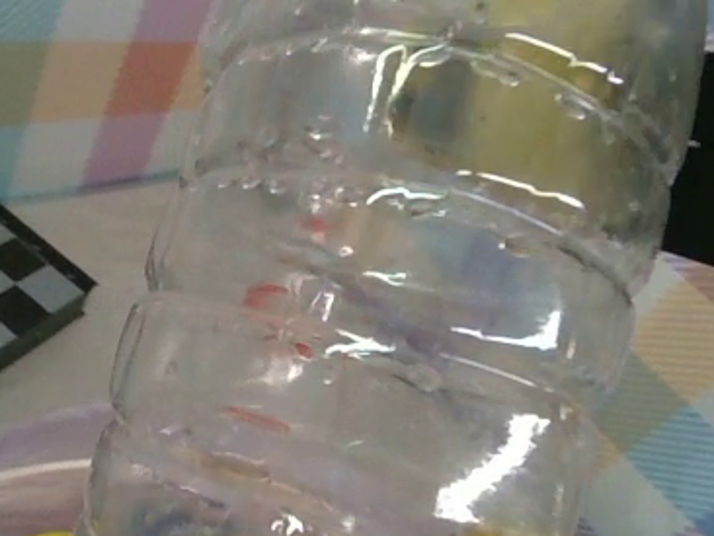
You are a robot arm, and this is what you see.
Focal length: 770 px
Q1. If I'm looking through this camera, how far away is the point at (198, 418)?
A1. Around 67 mm.

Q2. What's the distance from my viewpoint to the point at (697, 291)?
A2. About 742 mm.

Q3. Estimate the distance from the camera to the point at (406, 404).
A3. Close to 65 mm.

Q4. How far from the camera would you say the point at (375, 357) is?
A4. I'd estimate 66 mm.

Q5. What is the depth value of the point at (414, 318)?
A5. It's 67 mm away.

